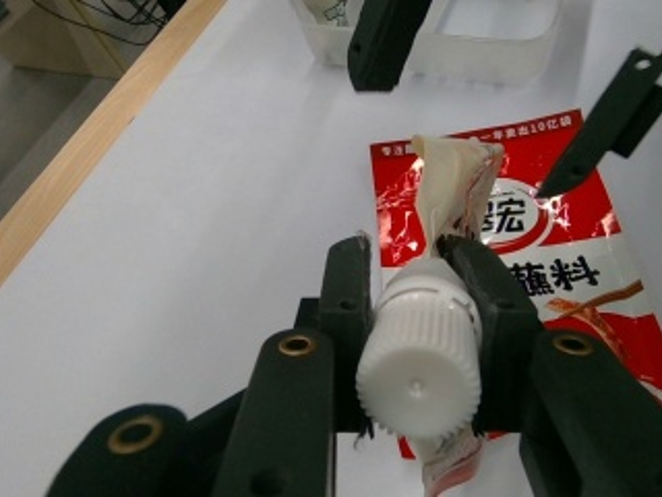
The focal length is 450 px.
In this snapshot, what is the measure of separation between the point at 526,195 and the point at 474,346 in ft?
0.859

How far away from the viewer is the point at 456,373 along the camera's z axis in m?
0.071

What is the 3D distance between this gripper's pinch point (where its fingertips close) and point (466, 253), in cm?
2.0

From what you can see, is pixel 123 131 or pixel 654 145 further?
pixel 123 131

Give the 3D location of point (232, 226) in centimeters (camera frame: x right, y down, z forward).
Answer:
(-7.7, -1.7, 36.2)

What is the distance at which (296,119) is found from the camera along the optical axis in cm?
40.8

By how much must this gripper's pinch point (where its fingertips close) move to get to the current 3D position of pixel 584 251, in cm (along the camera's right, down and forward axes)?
(14.6, -0.6, 16.5)

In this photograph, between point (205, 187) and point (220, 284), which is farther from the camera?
point (205, 187)

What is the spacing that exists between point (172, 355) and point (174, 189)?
0.151 metres

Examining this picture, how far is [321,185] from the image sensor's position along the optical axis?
362 millimetres

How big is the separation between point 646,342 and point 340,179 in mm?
234

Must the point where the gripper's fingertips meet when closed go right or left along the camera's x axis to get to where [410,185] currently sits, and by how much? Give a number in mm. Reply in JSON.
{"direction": "right", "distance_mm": 43}

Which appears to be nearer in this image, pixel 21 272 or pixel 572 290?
pixel 572 290

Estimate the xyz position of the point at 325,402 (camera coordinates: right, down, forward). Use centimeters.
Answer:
(-0.1, 2.1, 6.1)

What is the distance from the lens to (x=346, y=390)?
0.081 m

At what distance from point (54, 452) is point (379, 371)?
317 mm

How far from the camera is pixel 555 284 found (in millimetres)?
268

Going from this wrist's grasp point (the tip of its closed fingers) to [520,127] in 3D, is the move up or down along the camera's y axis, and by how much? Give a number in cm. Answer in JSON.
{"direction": "up", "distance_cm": 9.9}

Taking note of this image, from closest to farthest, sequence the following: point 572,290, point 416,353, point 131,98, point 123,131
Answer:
point 416,353, point 572,290, point 123,131, point 131,98

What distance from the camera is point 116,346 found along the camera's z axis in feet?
1.088

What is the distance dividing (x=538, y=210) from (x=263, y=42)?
33.9 centimetres

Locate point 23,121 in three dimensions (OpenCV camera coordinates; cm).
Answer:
(-105.7, -44.0, 161.1)

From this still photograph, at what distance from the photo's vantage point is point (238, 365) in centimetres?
30.1

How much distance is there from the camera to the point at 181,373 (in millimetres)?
309

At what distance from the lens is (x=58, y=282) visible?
1.234 feet

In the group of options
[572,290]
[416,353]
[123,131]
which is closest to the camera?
[416,353]

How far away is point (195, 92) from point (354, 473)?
385 millimetres
